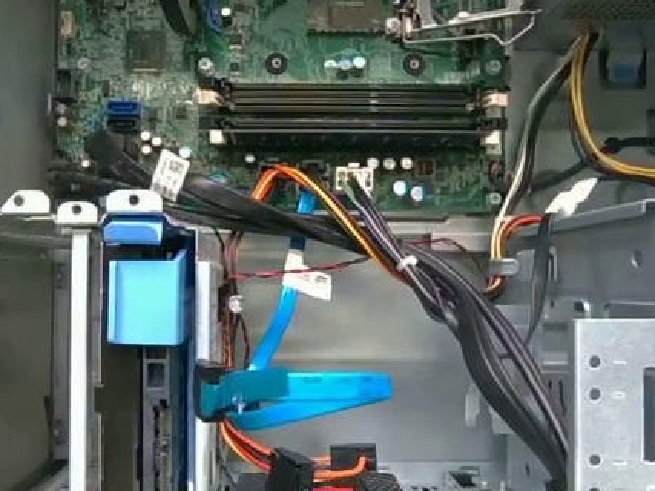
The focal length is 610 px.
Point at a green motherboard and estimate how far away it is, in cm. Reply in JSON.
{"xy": [293, 72], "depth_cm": 33.3}
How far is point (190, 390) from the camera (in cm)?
20.2
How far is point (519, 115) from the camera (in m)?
0.338
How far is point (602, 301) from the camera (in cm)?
23.3
